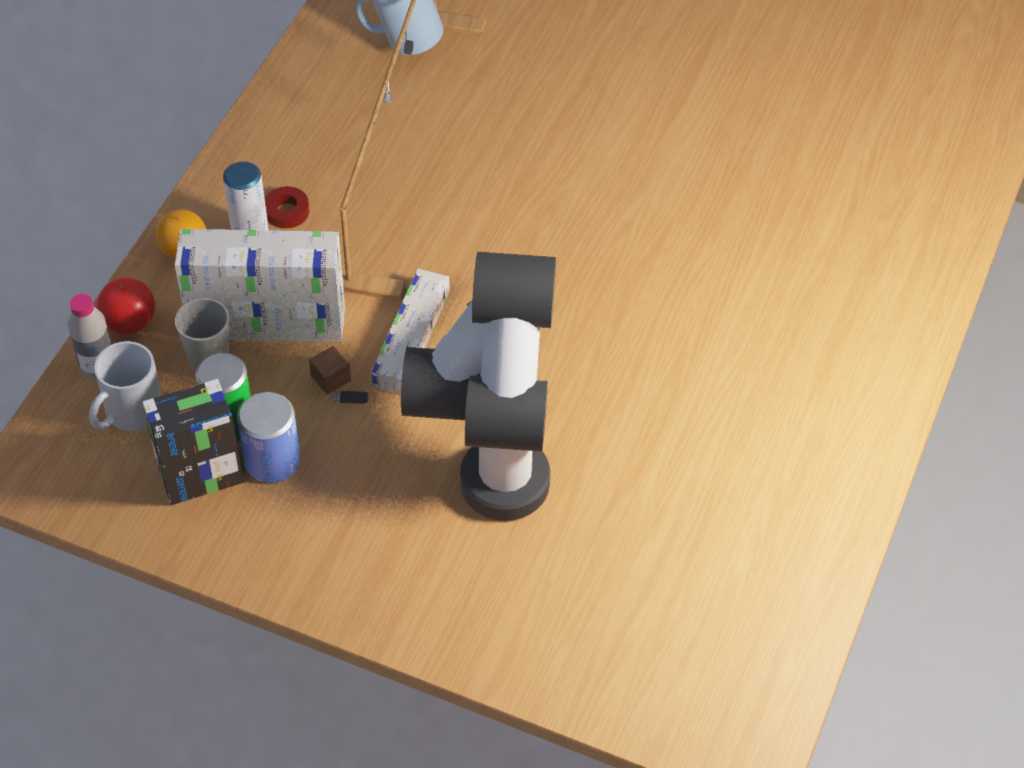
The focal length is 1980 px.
The box at (266,281) appears at a camera distance of 2.7 m.
From the viewpoint of this photo, the cup at (203,329) is 2.7 m away.
The point at (788,550) sits 2.6 m from the camera.
